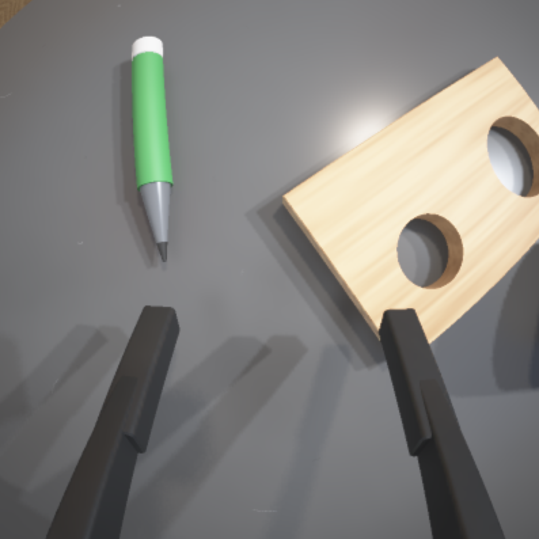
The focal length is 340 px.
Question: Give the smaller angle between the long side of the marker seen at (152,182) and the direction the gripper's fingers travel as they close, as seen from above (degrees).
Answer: 79 deg.

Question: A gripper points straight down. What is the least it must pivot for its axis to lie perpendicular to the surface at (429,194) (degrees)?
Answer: 0 deg.

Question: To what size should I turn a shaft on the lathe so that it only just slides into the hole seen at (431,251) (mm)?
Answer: 30 mm.

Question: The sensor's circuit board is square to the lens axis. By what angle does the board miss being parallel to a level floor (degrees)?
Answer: 2 deg.

